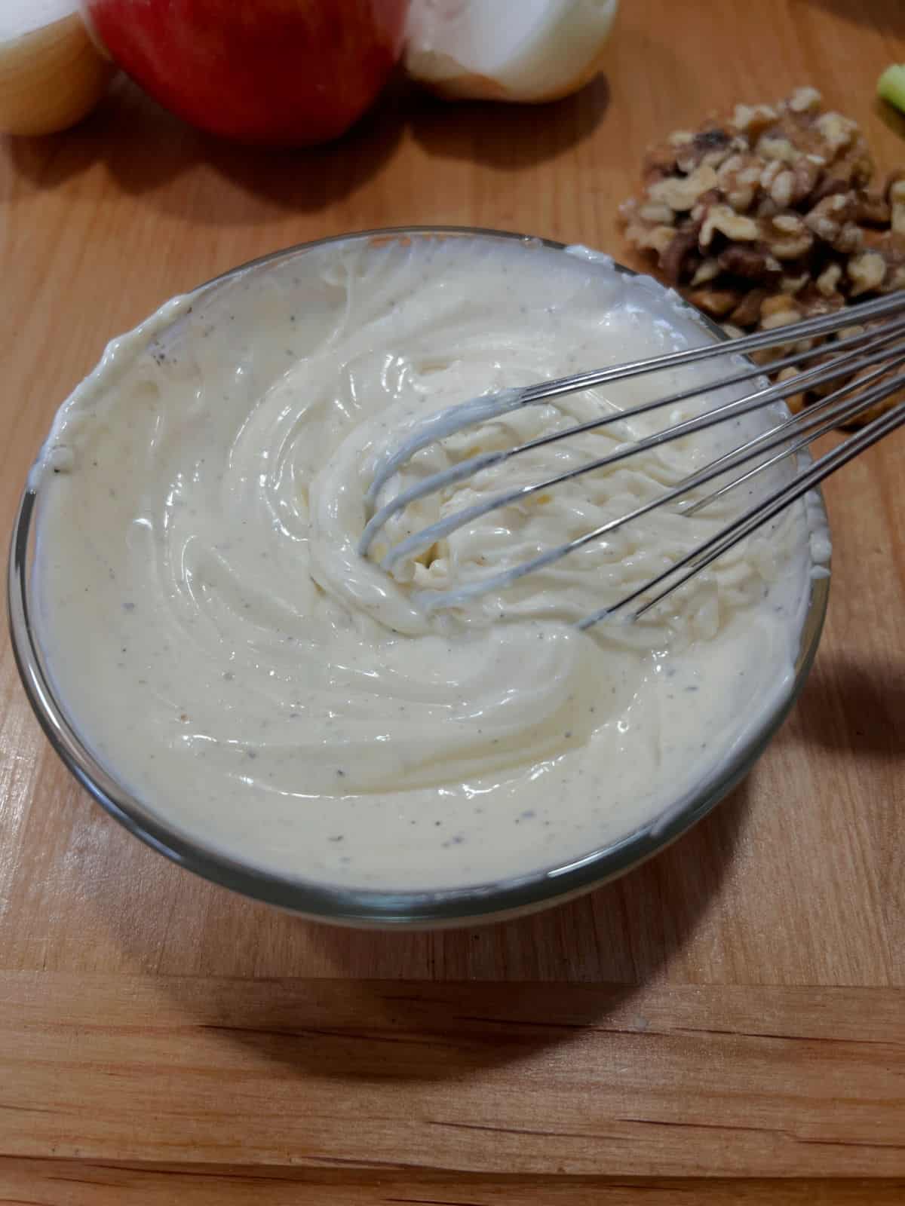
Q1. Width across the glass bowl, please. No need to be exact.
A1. It measures about 0.13 m.

